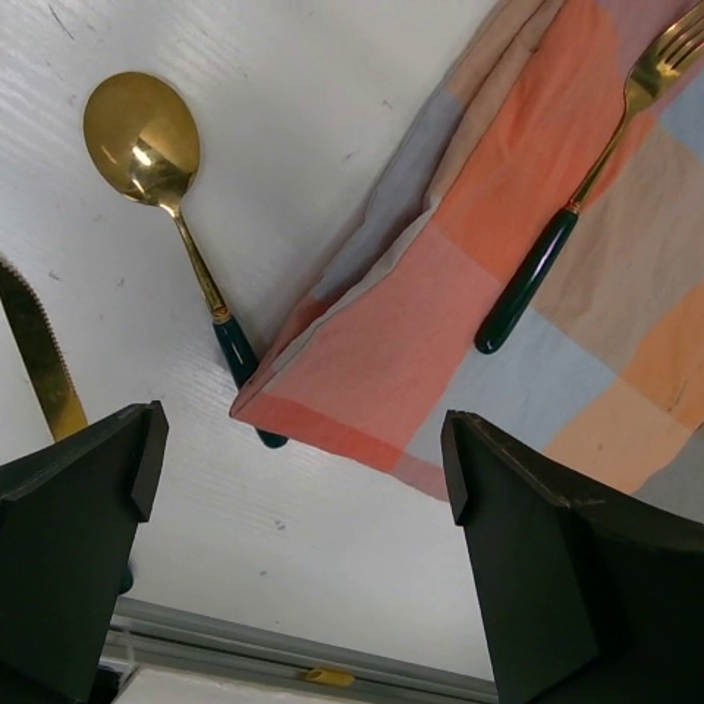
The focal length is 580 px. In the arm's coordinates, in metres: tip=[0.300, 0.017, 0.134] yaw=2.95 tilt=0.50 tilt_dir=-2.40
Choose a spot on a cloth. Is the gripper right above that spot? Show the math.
Cloth: at (643, 370)
Where the gripper would land: (224, 269)
Error right in the image ≈ 0.250 m
Error up in the image ≈ -0.086 m
Image right, in the arm's axes = (cos(yaw), sin(yaw)) = (cos(2.95), sin(2.95)) = (-0.982, 0.190)
Image up, in the arm's axes = (-sin(yaw), cos(yaw)) = (-0.190, -0.982)
Move = error right × image right + error up × image up = 0.250 × (-0.982, 0.190) + (-0.086) × (-0.190, -0.982) = (-0.229, 0.132) m
Target = tip + move = (0.300, 0.017) + (-0.229, 0.132) = (0.071, 0.149) m
Length of the move = √((-0.229)² + 0.132²) = 0.264 m
Lined up (within 0.02 m)? 0.264 ≥ 0.02, so no
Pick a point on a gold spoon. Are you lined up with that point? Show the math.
Gold spoon: at (141, 135)
Where the gripper would land: (224, 269)
Error right in the image ≈ -0.028 m
Error up in the image ≈ 0.058 m
Image right, in the arm's axes = (cos(yaw), sin(yaw)) = (cos(2.95), sin(2.95)) = (-0.982, 0.190)
Image up, in the arm's axes = (-sin(yaw), cos(yaw)) = (-0.190, -0.982)
Move = error right × image right + error up × image up = -0.028 × (-0.982, 0.190) + 0.058 × (-0.190, -0.982) = (0.016, -0.062) m
Target = tip + move = (0.300, 0.017) + (0.016, -0.062) = (0.316, -0.045) m
Length of the move = √(0.016² + (-0.062)²) = 0.064 m
Lined up (within 0.02 m)? 0.064 ≥ 0.02, so no
